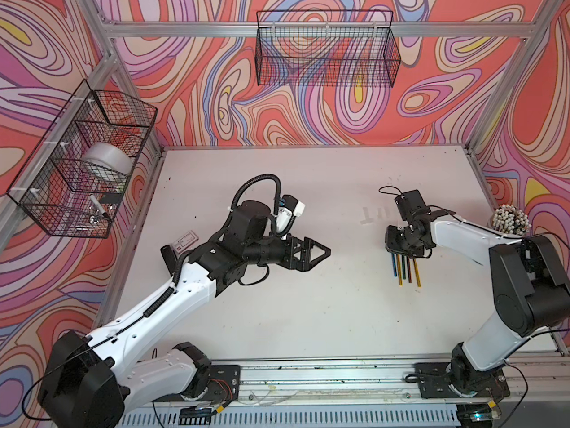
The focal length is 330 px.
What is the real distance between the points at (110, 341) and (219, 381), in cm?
41.0
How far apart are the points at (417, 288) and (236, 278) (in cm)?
54.8
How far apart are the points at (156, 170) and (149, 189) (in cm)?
8.9
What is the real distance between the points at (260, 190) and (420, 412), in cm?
60.5
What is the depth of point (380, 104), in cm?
113.7
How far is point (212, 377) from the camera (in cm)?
74.9
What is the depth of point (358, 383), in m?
0.76
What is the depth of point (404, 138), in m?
1.26
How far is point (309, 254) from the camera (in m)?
0.66
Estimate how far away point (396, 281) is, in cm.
90.5
